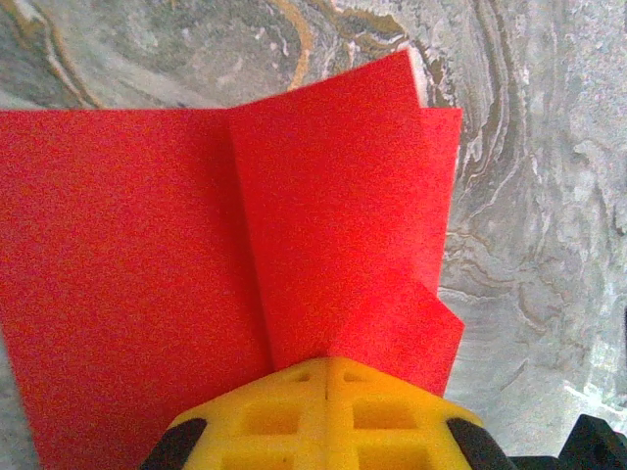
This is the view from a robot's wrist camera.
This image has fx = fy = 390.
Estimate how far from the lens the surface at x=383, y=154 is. 77 millimeters
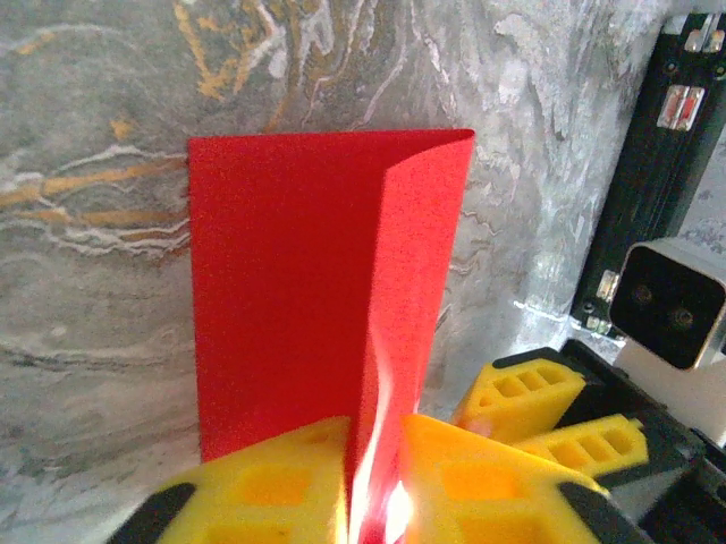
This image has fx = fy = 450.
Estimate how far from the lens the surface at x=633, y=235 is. 410 millimeters
